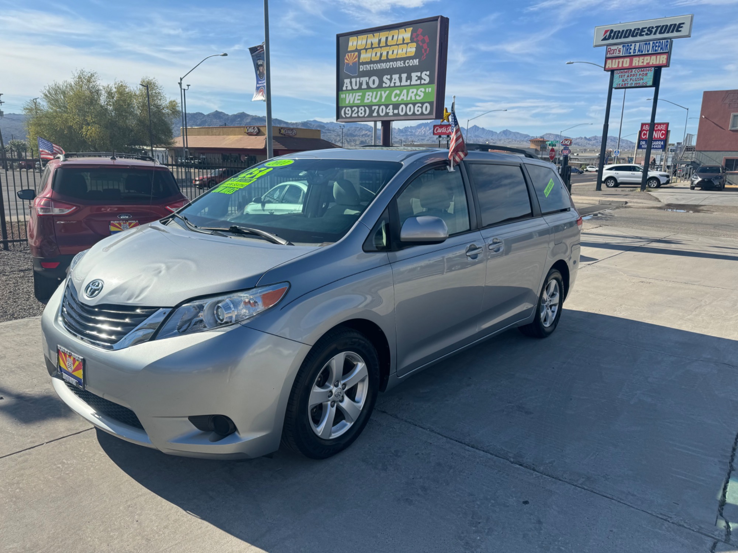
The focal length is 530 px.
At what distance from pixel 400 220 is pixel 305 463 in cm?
165

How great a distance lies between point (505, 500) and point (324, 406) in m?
1.11

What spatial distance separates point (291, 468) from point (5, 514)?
4.65 feet

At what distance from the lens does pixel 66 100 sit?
52375 mm

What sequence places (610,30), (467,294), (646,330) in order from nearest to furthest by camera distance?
1. (467,294)
2. (646,330)
3. (610,30)

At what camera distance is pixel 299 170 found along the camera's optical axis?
4031mm

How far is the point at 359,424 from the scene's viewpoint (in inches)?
129

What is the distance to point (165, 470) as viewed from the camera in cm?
300

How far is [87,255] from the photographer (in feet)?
11.4

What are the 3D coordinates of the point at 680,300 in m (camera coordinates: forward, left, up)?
(7.22, -4.27, -0.33)

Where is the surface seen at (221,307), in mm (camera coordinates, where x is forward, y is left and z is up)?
(2617, 731, -155)

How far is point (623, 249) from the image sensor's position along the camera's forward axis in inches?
460

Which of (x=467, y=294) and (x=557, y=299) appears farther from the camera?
(x=557, y=299)

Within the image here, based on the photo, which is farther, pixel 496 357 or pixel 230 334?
pixel 496 357

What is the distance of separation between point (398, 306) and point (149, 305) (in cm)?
147

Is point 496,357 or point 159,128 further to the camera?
point 159,128

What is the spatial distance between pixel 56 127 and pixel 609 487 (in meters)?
60.7

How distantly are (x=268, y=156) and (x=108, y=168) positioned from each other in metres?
8.93

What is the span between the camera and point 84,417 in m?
2.78

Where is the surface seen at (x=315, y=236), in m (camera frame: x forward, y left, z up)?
(3.22, 0.33, 0.25)

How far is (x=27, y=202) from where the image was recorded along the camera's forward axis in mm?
21281

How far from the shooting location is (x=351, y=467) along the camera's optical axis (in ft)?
10.1

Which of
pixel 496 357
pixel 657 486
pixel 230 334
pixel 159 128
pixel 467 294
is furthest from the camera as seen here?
pixel 159 128
